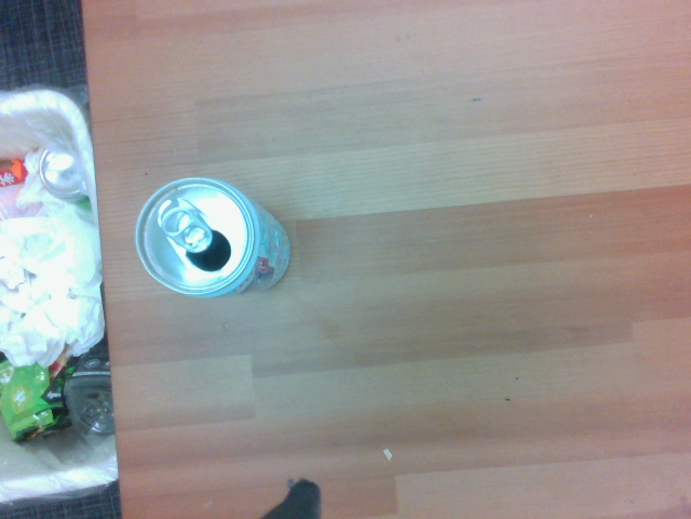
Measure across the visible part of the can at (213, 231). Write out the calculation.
True span ≈ 5.3 cm
Edges: (213, 180), (213, 295)
Span in pixels = 295 − 180 = 115 px
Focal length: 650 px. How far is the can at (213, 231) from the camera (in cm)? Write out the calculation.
Distance from the camera = focal length × true span / span in pixels = 650 × 5.3 / 115 = 30.0 cm
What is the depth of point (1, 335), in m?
0.630
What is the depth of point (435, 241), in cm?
43.8
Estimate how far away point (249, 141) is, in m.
0.442
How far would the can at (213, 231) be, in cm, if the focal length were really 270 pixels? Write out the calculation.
Distance from the camera = focal length × true span / span in pixels = 270 × 5.3 / 115 = 12.4 cm
